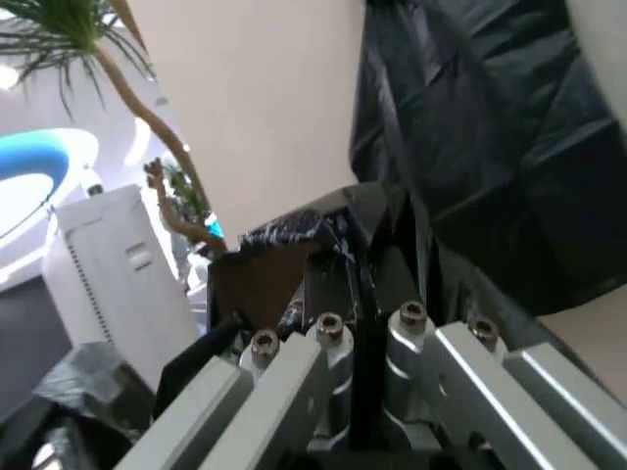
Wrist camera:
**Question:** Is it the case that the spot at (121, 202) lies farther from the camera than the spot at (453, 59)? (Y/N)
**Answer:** Y

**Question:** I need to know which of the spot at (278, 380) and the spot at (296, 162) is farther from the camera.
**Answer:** the spot at (296, 162)

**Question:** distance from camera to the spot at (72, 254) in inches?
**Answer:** 42.8 inches

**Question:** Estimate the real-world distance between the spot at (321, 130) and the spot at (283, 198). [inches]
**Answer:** 5.5 inches

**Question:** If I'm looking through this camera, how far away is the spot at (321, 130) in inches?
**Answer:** 21.3 inches

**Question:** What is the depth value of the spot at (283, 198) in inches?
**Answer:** 24.9 inches

